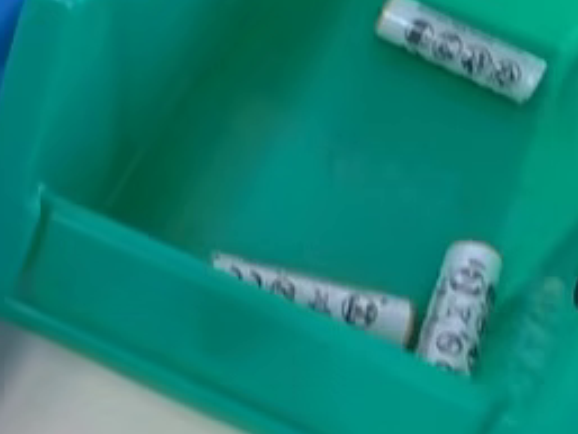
Where along the depth axis is the spot at (435, 109), counting from the camera?
[A] 0.820m
[B] 0.259m
[C] 1.456m
[D] 0.461m
B
Give me the depth of the spot at (214, 327).
[A] 0.704m
[B] 0.175m
[C] 1.410m
[D] 0.351m
B
Please determine whether the spot at (73, 212) is closer to the camera than the spot at (540, 66).
[A] No
[B] Yes
B
Give the depth of the spot at (203, 86) relative to the camera.
[A] 0.247m
[B] 0.130m
[C] 0.036m
[D] 0.069m
A
